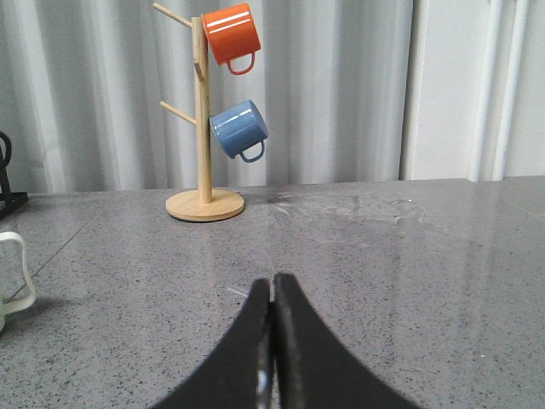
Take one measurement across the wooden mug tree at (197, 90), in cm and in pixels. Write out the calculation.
Real size ≈ 27.3 cm
Opposite edges: (193, 17), (206, 220)
Apparent size = √((206 - 193)² + (220 - 17)²) = 203 px
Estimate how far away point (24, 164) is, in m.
0.763
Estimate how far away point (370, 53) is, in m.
0.748
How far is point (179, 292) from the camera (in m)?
0.426
